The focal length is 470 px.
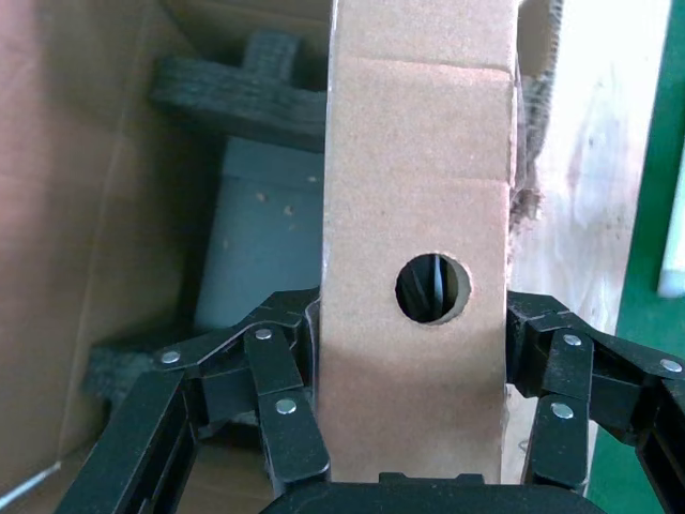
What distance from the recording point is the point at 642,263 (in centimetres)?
104.9

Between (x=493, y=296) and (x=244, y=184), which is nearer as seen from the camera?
(x=493, y=296)

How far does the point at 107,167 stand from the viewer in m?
0.390

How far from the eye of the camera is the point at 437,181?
0.405 feet

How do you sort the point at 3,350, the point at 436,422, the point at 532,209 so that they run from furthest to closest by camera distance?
the point at 3,350
the point at 532,209
the point at 436,422

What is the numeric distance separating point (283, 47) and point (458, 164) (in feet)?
1.096

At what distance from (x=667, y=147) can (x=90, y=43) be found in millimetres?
1178

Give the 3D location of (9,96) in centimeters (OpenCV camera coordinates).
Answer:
(-19.6, -9.4, 29.1)

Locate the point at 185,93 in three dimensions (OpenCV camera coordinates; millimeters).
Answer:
(-133, -140, 412)

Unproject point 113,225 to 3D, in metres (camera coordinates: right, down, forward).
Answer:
(-0.192, -0.027, 0.410)

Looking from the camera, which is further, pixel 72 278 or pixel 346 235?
pixel 72 278

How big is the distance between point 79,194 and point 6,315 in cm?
10.0

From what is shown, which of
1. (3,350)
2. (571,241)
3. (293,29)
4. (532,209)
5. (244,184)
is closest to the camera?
(532,209)

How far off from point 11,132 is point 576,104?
40.49 inches

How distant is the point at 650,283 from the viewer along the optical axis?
1050mm

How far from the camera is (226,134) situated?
0.475 metres

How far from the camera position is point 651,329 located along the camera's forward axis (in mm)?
1054

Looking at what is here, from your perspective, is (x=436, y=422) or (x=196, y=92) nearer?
(x=436, y=422)

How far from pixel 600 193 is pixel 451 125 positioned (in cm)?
103.5

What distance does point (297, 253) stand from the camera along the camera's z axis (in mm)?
506

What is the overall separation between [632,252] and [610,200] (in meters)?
0.158

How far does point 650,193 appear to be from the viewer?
3.425 ft

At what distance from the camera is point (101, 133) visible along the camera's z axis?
376 mm
